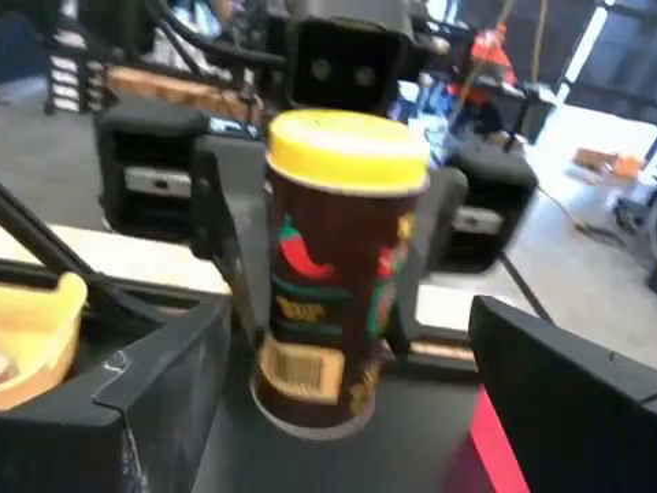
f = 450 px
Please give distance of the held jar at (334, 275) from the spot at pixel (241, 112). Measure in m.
1.310 m

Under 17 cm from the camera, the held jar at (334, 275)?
Yes

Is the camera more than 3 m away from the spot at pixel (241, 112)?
No

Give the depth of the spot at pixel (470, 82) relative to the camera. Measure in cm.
394.9 cm

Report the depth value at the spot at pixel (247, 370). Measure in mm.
466 mm

